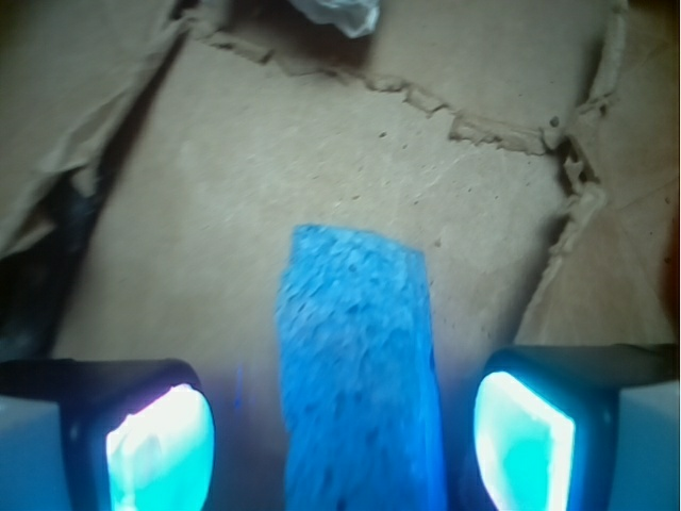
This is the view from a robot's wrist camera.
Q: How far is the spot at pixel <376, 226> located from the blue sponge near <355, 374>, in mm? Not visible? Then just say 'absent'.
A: about 37 millimetres
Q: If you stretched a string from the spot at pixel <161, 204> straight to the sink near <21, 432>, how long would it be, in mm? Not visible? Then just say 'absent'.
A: absent
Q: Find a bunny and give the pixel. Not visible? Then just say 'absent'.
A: absent
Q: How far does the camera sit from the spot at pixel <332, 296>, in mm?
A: about 61 millimetres
